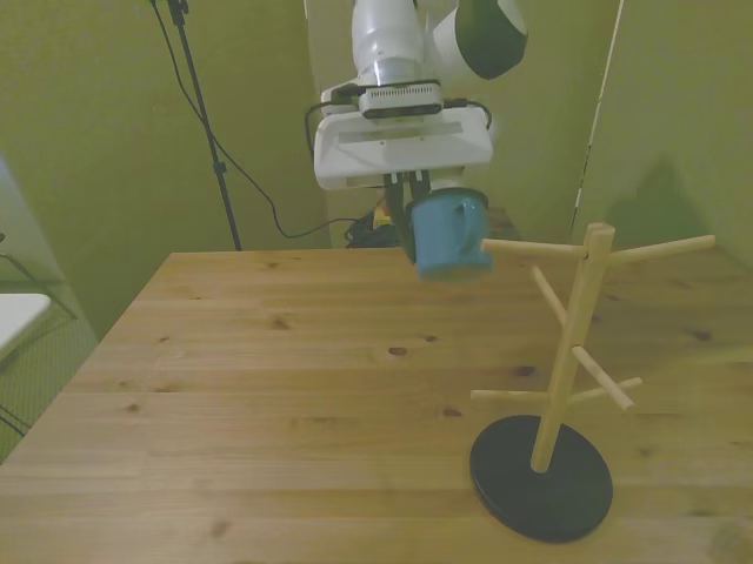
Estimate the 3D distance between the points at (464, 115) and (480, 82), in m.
0.088
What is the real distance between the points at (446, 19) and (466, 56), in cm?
5.8
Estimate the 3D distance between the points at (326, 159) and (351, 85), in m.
0.089
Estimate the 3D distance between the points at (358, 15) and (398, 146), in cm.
17.8
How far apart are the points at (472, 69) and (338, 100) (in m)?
0.172
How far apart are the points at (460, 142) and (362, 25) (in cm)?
18.4
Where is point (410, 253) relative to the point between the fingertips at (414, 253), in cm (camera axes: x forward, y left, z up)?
-0.1, 0.5, 0.0
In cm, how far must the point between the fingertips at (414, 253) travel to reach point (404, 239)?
2.0
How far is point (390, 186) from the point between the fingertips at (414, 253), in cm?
7.8
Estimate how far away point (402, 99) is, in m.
0.508
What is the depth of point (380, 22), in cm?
52.5
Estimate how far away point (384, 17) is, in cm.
52.7
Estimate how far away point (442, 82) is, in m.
0.576
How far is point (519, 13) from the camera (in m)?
0.529
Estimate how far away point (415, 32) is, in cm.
53.9
